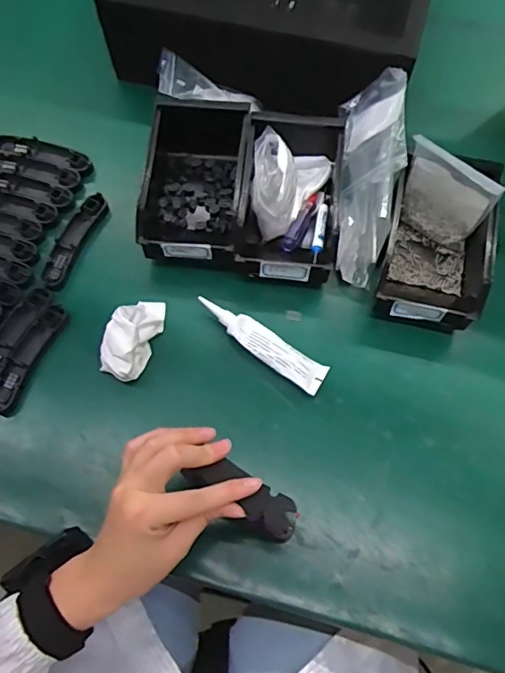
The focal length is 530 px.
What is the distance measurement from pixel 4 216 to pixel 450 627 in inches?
24.85

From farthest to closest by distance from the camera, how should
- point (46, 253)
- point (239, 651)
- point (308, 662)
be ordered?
1. point (46, 253)
2. point (239, 651)
3. point (308, 662)

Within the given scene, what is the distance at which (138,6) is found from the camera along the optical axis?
608 millimetres

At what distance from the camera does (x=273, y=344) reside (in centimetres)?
54.9

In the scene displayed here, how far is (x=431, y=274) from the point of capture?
23.28 inches

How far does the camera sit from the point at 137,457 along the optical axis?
0.398m

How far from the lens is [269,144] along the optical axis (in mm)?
571

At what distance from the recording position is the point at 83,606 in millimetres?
388

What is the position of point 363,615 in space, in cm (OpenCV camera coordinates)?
(9.7, 24.5, 46.9)

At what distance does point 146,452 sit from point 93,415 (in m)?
0.171

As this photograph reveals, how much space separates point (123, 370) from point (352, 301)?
10.25 inches

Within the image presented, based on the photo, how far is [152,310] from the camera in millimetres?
584

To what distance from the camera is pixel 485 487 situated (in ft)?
1.671

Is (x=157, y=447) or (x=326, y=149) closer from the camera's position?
(x=157, y=447)

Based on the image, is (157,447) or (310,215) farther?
(310,215)

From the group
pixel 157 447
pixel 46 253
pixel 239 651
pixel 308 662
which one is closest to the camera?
pixel 157 447

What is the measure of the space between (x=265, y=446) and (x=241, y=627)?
206mm

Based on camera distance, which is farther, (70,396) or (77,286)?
(77,286)

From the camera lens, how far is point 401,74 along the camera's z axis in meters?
0.574

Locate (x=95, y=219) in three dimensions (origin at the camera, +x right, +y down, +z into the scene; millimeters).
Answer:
(-181, -135, 617)

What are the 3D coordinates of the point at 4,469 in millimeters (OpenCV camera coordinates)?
(-242, 129, 520)

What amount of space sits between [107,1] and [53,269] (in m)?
0.302

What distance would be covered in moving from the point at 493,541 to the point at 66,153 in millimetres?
621
